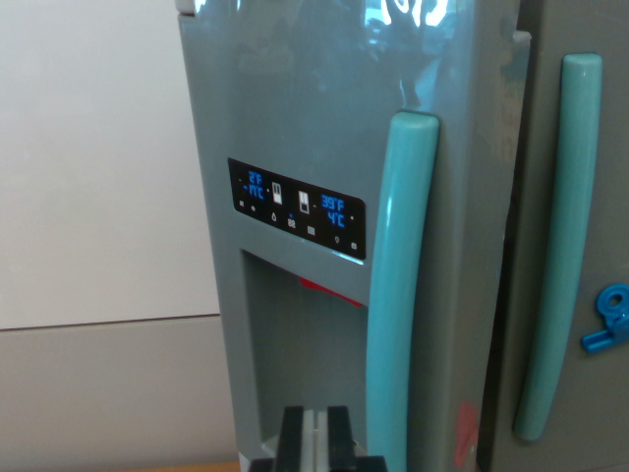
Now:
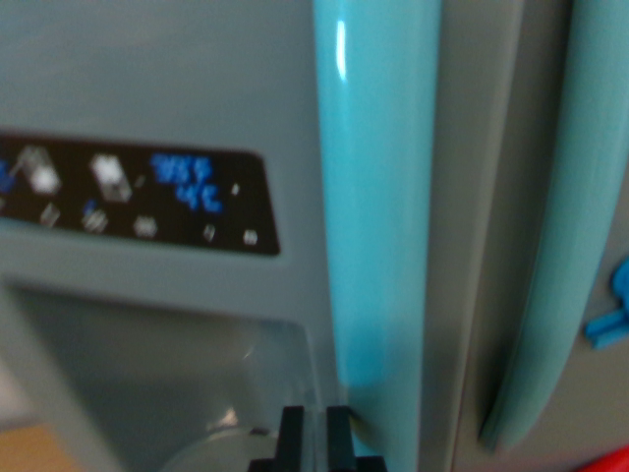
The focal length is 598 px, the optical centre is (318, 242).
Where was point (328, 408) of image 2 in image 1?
on the gripper
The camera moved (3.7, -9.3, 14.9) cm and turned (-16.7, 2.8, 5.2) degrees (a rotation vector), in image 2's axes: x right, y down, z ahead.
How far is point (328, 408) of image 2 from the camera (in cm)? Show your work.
In image 1: it moves with the camera, so can't triangulate
Estimated depth ≈ 14.8 cm
